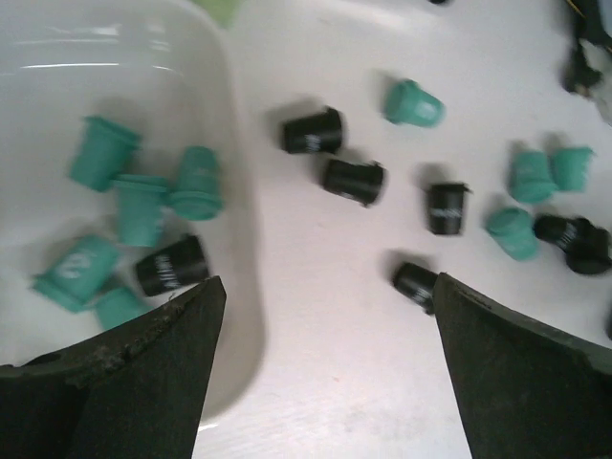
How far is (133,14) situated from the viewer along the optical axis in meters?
0.215

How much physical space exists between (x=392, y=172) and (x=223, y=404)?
0.218 metres

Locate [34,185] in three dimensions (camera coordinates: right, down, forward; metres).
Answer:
(-0.171, -0.028, 0.233)

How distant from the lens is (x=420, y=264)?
12.58 inches

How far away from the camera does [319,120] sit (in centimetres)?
26.9

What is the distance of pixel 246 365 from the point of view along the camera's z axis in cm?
22.3

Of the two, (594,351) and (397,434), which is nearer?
(594,351)

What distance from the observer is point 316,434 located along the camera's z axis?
0.924 ft

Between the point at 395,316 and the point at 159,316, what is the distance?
0.796ft

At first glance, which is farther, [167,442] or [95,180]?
[95,180]

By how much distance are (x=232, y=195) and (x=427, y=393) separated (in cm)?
23.0

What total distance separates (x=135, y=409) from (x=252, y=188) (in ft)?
0.509

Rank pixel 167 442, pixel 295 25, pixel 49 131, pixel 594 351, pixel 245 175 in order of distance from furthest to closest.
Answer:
pixel 295 25, pixel 49 131, pixel 245 175, pixel 167 442, pixel 594 351

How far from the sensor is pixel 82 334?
23.5 centimetres

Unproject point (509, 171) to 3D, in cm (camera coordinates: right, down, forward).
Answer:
(19.5, -5.7, 35.8)

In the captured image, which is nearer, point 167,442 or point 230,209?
point 167,442

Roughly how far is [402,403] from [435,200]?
0.169m

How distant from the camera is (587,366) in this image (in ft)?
0.203

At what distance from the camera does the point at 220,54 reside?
0.220 m

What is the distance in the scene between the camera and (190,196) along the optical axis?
0.231 m

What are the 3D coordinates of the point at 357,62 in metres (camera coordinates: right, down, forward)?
(0.042, -0.141, 0.313)

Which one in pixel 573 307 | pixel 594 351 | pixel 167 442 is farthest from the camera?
pixel 573 307

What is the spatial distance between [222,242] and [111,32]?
0.148 m
